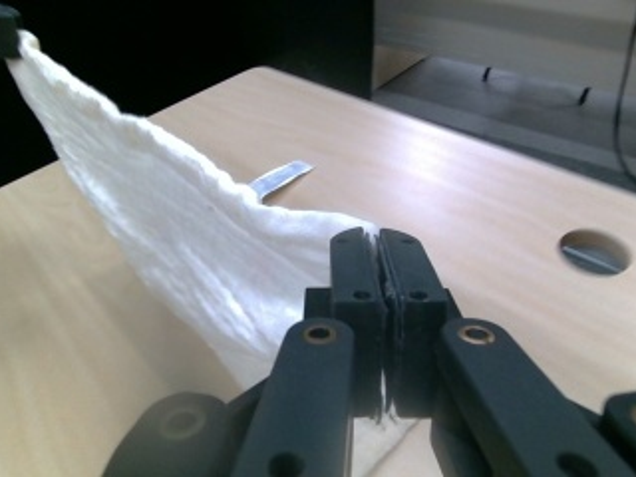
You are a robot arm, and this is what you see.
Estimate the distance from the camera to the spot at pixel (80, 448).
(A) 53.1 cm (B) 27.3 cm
B

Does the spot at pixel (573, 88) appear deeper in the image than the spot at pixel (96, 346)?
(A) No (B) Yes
B

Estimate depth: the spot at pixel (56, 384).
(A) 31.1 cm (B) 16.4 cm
A

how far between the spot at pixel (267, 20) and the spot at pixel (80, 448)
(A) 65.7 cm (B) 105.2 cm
B

